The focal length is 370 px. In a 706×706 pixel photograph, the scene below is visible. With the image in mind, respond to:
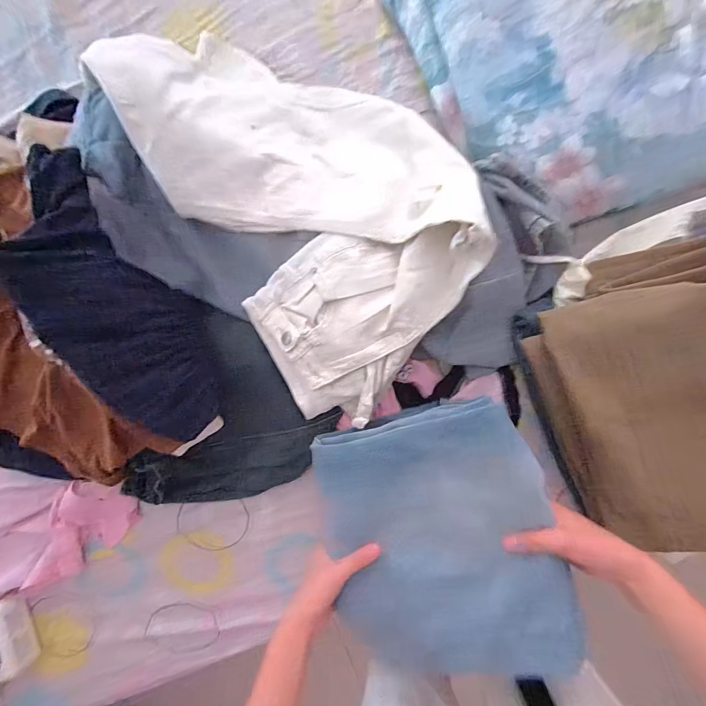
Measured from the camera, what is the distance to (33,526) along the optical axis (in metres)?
0.622

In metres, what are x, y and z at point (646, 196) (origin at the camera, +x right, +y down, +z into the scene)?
(0.373, -0.200, 0.468)

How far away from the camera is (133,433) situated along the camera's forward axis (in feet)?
1.665

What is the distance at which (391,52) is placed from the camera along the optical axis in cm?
52.6

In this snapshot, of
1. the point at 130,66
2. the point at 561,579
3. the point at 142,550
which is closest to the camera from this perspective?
the point at 561,579

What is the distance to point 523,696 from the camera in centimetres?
44.0

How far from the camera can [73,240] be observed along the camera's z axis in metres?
0.439

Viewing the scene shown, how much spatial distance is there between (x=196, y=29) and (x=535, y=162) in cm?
55.5

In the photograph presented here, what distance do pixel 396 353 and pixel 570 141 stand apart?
0.328 metres

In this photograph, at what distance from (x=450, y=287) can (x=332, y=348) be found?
6.55 inches

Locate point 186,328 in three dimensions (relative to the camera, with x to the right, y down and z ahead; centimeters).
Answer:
(-22.4, -3.2, 49.4)

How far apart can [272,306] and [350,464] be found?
229 mm

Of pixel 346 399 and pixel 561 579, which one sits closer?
pixel 561 579

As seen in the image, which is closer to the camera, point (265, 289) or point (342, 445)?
point (342, 445)

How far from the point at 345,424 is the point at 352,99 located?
460 millimetres

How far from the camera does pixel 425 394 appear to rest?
53.8 centimetres

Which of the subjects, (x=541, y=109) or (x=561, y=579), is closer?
(x=561, y=579)

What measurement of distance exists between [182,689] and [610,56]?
1963mm

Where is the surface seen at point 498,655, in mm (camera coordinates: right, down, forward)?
(161, 334, 406)

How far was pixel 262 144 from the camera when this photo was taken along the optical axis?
480 mm

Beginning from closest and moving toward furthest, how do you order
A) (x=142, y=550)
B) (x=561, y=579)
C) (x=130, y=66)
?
(x=561, y=579)
(x=130, y=66)
(x=142, y=550)

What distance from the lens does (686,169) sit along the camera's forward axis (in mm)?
449

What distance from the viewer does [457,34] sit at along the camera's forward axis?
46.3cm
